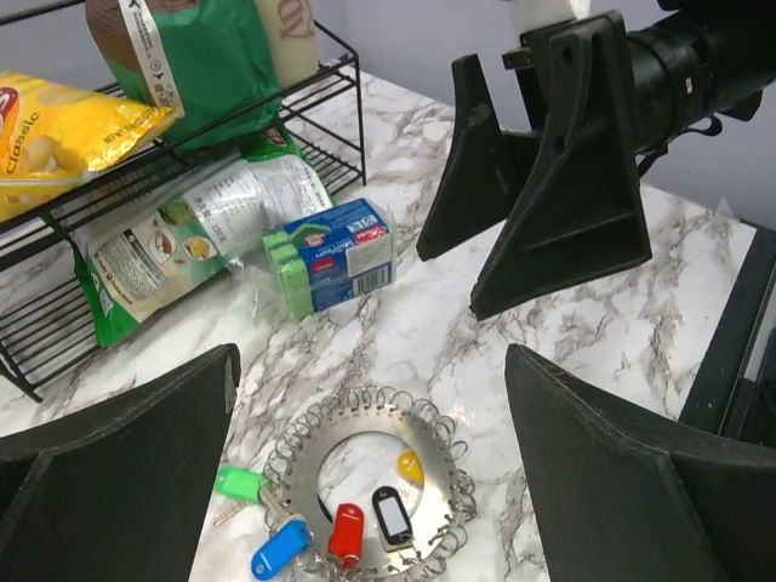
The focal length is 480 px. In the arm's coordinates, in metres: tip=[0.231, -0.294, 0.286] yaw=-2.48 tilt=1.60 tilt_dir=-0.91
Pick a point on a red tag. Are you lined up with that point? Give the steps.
Red tag: pixel (346, 542)
Where the gripper would land if lowered vertically: (379, 559)
Gap right in the image ≈ -0.024 m
Gap up in the image ≈ 0.008 m
Image right, in the arm's axes = (cos(yaw), sin(yaw)) = (cos(-2.48), sin(-2.48)) = (-0.789, -0.614)
Image up, in the arm's axes = (-sin(yaw), cos(yaw)) = (0.614, -0.789)
Move = gap right × image right + gap up × image up = -0.024 × (-0.789, -0.614) + 0.008 × (0.614, -0.789) = (0.024, 0.008) m
Target = tip + move = (0.231, -0.294) + (0.024, 0.008) = (0.255, -0.286) m
Length of the move = √(0.024² + 0.008²) = 0.025 m
Lined up (within 0.02 m)? 0.025 ≥ 0.02, so no
